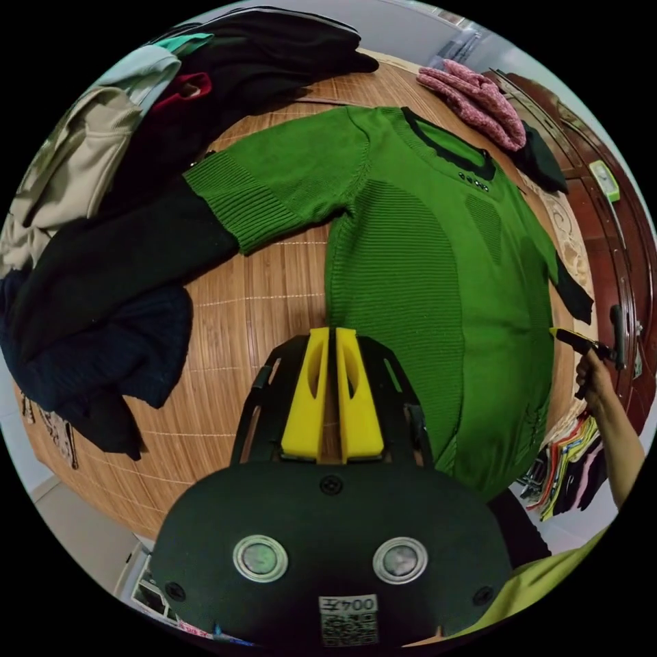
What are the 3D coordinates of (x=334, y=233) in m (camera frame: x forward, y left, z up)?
(0.162, -0.003, 0.093)

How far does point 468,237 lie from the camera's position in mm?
192

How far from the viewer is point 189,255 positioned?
128 mm

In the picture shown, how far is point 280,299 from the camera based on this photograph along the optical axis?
0.520 ft

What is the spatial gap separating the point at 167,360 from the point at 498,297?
0.387 m

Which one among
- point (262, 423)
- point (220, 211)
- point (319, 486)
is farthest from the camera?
point (220, 211)

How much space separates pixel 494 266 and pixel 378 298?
0.651ft

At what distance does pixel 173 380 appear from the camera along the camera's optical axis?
0.444ft

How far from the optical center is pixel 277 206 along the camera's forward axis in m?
0.147

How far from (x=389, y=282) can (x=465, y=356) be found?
125 millimetres

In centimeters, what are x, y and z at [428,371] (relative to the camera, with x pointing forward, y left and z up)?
(18.0, -10.0, -3.8)

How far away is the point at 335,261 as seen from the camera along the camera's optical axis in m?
0.161

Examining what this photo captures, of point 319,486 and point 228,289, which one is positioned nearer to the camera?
point 319,486

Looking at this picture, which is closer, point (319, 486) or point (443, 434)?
point (319, 486)

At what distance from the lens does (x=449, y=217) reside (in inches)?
7.34

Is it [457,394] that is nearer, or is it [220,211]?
[220,211]

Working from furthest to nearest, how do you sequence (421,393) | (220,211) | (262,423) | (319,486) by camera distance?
1. (421,393)
2. (220,211)
3. (262,423)
4. (319,486)

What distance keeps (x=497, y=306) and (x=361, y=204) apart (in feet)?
0.713

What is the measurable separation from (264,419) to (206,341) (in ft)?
0.383

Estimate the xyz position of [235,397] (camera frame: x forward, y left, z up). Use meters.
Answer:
(0.151, 0.084, -0.054)

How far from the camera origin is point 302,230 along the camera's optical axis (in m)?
0.162

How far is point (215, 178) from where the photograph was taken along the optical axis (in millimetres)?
135

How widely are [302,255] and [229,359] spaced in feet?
0.365
